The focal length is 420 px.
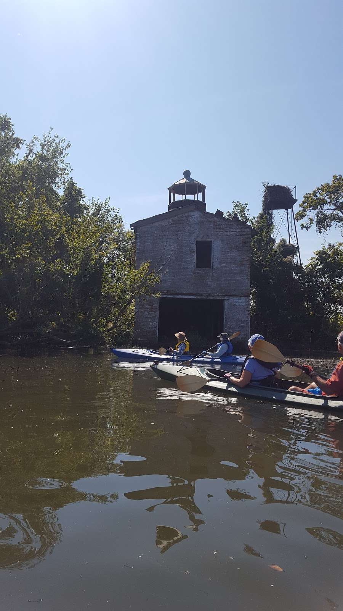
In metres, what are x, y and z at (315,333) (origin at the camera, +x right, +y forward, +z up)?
(8.21, 24.02, -1.58)

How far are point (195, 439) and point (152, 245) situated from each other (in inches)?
587

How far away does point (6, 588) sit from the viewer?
2244mm

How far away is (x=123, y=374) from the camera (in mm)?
11352

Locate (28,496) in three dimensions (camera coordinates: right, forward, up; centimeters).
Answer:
(-114, 336, -152)

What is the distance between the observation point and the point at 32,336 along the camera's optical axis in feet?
58.3

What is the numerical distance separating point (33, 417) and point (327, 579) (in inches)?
186

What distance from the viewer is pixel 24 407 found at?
6801 millimetres

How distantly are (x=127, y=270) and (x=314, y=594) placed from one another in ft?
54.9

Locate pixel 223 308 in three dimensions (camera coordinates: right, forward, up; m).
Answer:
(2.42, 19.47, -0.13)

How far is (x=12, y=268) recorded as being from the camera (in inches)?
628

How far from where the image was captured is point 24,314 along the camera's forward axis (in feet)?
54.5

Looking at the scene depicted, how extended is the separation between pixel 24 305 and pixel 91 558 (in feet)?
48.5

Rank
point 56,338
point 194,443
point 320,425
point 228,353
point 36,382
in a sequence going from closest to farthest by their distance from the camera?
point 194,443, point 320,425, point 36,382, point 228,353, point 56,338

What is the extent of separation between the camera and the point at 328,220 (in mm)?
24578

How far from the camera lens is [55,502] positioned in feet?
10.8

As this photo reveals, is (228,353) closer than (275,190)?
Yes

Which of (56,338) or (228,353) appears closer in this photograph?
(228,353)

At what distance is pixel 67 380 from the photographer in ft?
32.1

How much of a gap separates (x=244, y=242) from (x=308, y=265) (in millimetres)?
7279

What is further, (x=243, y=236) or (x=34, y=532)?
(x=243, y=236)

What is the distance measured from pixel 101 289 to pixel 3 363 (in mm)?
6126

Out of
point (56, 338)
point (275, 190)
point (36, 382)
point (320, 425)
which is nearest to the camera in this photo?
point (320, 425)
